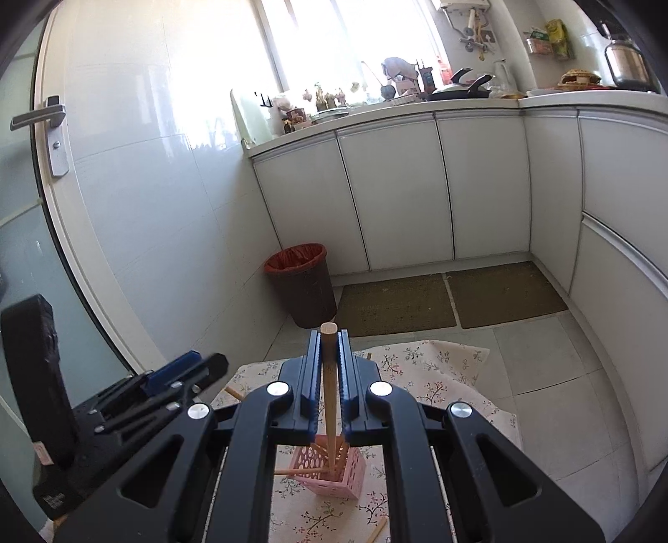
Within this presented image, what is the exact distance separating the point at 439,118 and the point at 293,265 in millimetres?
881

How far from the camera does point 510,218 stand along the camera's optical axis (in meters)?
0.908

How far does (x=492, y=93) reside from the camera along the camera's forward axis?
80.3 centimetres

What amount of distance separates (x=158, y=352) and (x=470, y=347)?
666 mm

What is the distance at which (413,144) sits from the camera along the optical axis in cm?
86.9

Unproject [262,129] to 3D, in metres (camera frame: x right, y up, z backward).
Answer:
(-0.334, 0.729, -1.105)

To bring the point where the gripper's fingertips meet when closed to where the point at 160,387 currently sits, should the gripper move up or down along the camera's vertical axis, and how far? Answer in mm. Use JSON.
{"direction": "down", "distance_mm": 48}

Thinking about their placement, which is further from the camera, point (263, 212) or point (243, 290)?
point (263, 212)

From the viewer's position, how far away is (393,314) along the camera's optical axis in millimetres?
1021

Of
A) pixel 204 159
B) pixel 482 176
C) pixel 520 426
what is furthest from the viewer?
pixel 482 176

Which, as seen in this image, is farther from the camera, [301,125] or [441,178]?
[301,125]

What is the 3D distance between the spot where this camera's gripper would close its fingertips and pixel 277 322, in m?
1.038

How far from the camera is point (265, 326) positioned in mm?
1031

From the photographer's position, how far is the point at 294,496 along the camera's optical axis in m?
0.285

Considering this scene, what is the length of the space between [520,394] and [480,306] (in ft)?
1.415

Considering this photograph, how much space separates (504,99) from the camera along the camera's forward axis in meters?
0.648

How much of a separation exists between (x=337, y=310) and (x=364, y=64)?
58.47 inches

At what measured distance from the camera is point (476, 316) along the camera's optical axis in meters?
0.857

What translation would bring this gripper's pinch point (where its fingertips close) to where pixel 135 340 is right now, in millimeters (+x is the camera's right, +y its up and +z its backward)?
(-371, -86, -247)

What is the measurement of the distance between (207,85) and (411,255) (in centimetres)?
116.1

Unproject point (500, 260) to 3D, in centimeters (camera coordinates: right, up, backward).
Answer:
(81.9, 7.3, -103.8)

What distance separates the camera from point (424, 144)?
0.858 m

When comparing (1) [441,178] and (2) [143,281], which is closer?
(2) [143,281]

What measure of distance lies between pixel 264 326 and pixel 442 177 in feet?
3.106

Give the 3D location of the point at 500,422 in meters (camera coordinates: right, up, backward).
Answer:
(0.272, -0.234, -0.292)

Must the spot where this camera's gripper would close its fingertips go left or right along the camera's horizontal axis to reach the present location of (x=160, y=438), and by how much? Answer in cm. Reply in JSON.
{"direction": "left", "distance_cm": 5.0}

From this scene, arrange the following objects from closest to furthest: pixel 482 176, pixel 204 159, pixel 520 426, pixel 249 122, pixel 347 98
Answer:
pixel 520 426 < pixel 204 159 < pixel 482 176 < pixel 249 122 < pixel 347 98
